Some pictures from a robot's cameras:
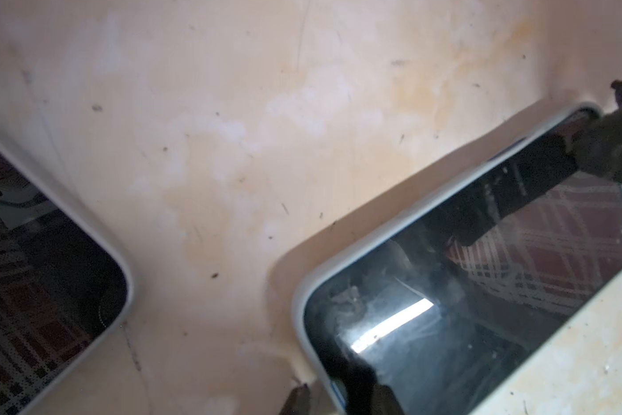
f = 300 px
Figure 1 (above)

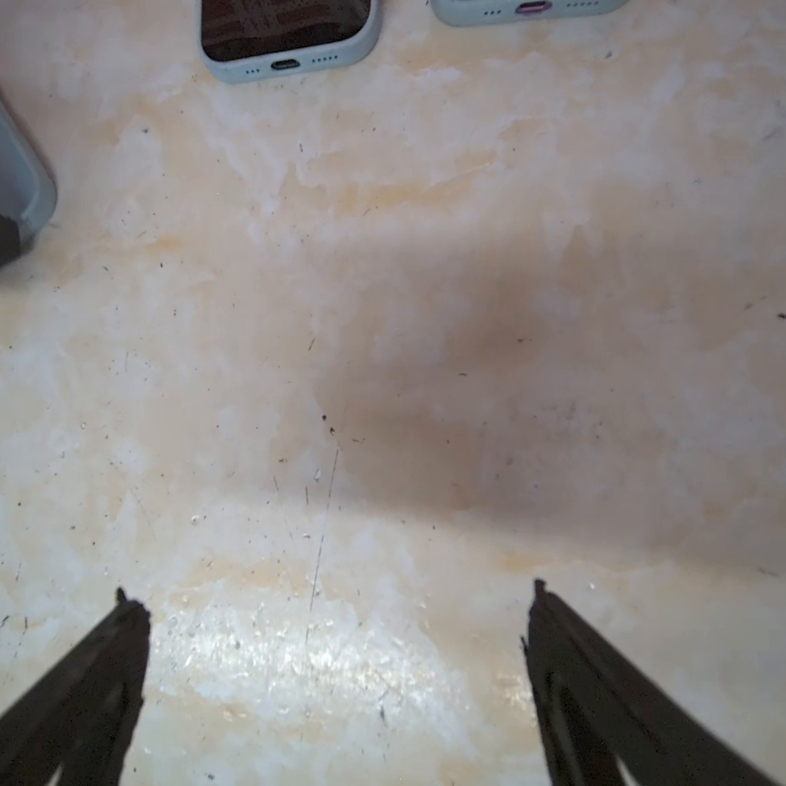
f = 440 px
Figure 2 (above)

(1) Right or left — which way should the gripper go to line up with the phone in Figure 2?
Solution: left
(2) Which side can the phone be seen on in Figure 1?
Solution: right
